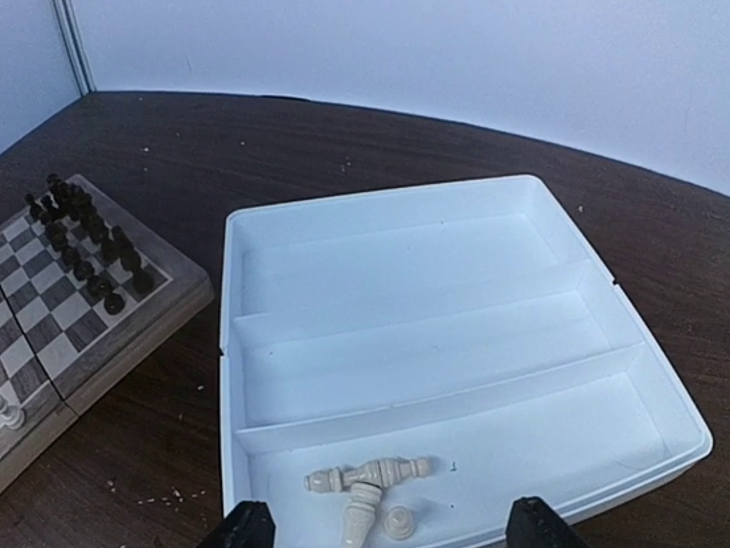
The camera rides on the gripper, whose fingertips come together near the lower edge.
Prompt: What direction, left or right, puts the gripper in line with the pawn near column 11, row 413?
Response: Left.

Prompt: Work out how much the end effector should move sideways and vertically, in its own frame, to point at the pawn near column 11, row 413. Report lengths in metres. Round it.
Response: Left: 0.26 metres / down: 0.08 metres.

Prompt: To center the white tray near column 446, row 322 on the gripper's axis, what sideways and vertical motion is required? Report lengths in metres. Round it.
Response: Right: 0.04 metres / down: 0.06 metres.

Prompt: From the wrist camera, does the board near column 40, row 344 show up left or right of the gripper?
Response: Left.

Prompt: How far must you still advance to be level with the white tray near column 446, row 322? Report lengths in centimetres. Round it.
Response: About 22 centimetres.

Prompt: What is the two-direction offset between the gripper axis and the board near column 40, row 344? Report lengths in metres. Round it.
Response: Left: 0.26 metres / down: 0.06 metres.

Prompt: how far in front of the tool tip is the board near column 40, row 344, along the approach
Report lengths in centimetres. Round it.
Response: About 16 centimetres.

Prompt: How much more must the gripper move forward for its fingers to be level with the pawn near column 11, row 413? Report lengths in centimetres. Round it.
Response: About 11 centimetres.

